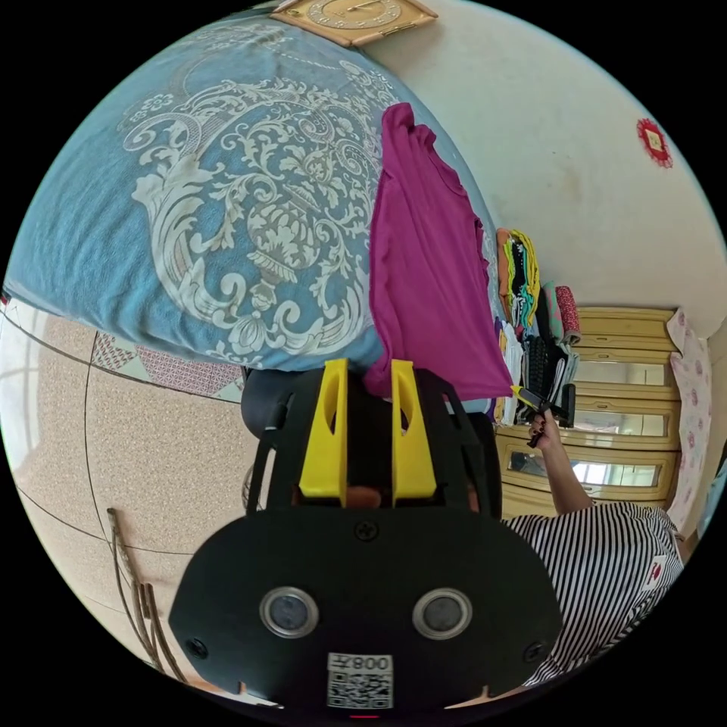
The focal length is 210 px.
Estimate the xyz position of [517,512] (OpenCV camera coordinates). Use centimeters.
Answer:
(135.5, 127.0, 137.8)

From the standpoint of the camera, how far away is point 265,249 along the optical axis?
0.498ft

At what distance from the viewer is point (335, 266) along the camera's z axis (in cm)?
20.7

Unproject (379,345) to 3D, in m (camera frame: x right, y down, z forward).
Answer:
(0.014, -0.031, 0.254)

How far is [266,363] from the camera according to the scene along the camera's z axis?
7.86 inches

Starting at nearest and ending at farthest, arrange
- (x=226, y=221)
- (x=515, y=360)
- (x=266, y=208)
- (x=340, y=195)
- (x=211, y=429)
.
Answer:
(x=226, y=221), (x=266, y=208), (x=340, y=195), (x=211, y=429), (x=515, y=360)

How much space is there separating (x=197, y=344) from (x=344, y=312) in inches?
5.66

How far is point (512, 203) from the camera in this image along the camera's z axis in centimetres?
76.6

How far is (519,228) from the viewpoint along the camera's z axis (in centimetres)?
90.4

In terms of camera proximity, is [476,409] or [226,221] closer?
[226,221]

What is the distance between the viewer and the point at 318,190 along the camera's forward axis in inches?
7.36

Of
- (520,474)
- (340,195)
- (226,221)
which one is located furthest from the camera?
(520,474)

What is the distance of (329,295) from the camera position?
0.199 m

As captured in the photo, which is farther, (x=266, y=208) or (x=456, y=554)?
(x=266, y=208)

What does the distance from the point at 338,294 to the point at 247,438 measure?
2.342 ft

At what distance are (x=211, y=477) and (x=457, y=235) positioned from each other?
1.102 metres

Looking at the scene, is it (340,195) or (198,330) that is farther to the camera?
(340,195)

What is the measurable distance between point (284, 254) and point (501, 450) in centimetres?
210.9

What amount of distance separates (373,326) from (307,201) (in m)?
0.161

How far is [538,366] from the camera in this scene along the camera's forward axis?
39.95 inches

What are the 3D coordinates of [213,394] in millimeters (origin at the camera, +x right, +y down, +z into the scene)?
(-512, 76, 601)

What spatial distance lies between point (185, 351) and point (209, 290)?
0.111 m

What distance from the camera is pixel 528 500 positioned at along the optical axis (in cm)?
135.3
